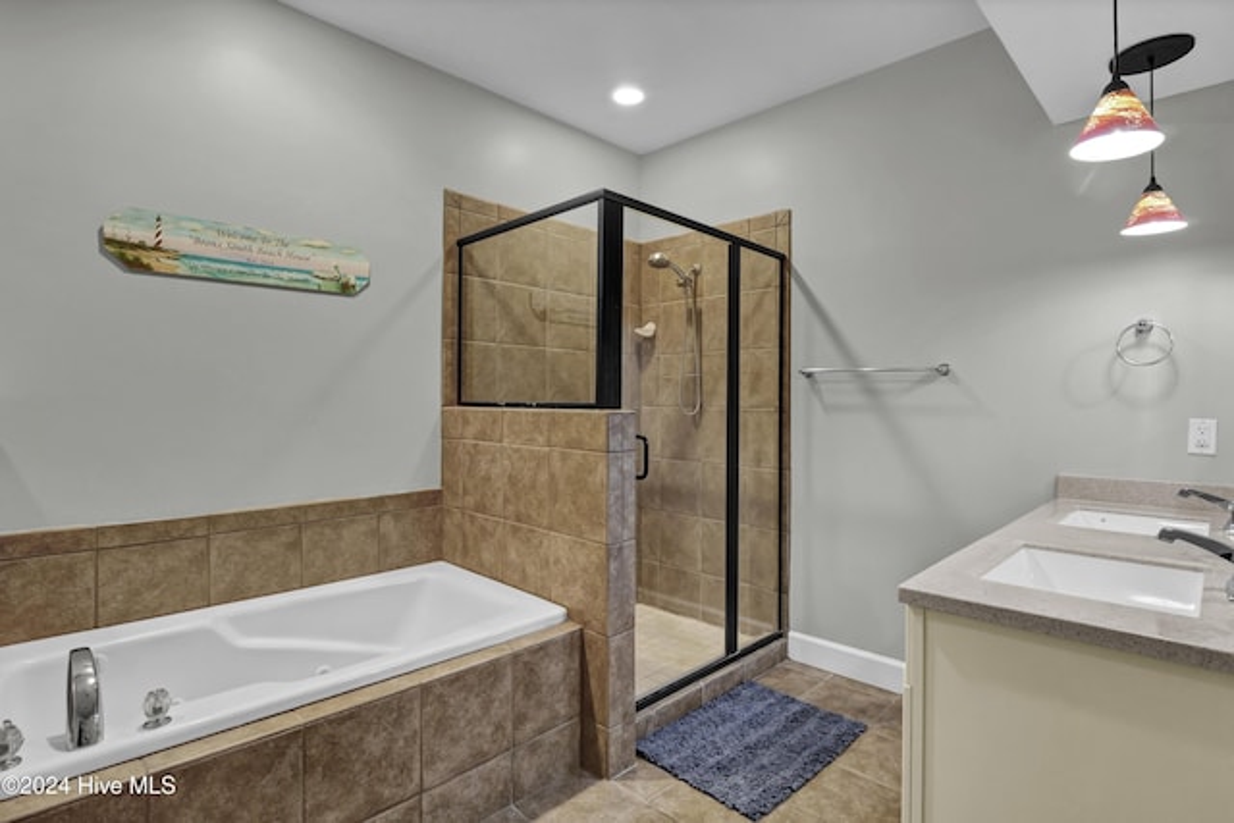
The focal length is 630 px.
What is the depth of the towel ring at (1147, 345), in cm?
207.2
